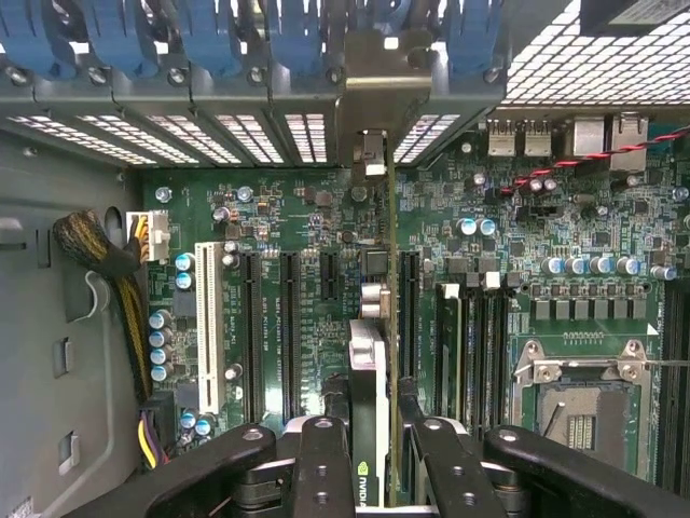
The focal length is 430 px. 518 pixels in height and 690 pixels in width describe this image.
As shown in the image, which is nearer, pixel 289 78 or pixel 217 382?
pixel 289 78

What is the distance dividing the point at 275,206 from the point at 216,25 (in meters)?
0.128

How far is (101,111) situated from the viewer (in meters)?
0.118

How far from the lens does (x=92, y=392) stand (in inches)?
7.20

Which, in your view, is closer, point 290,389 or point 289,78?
point 289,78

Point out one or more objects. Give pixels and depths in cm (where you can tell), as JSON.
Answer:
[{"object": "gpu", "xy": [369, 367]}, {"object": "green motherboard", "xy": [323, 227], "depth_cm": 22.0}, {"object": "silver metal end bracket", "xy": [372, 81], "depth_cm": 10.2}]

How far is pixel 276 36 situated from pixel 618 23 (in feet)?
0.238

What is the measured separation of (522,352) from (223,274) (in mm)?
163

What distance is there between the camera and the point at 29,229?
14.6 centimetres

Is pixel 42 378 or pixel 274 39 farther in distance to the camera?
pixel 42 378

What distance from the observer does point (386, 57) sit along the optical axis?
4.03 inches

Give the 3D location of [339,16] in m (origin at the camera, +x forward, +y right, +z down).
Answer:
(0.101, -0.001, -0.059)

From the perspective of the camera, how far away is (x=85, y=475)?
176 mm

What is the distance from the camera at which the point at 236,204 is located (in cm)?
21.9

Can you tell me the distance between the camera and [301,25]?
0.093 metres

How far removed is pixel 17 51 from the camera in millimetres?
96

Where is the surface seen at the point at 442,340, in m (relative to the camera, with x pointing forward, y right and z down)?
(0.220, 0.051, 0.039)

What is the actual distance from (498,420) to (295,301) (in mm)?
126
